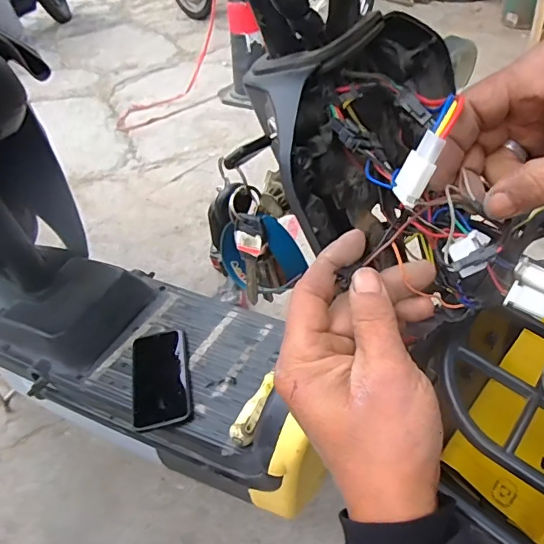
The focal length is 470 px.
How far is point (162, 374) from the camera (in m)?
0.662
